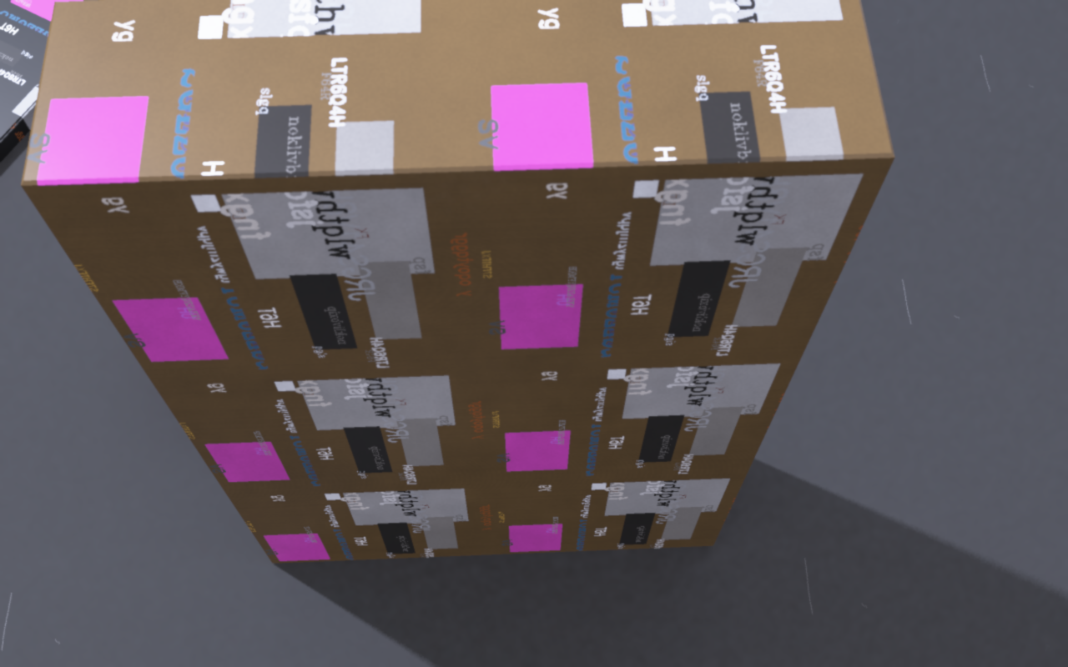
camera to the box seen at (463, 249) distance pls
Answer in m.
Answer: I'd say 0.301 m.
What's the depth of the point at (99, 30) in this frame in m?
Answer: It's about 0.288 m away.
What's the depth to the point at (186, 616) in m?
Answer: About 0.524 m.
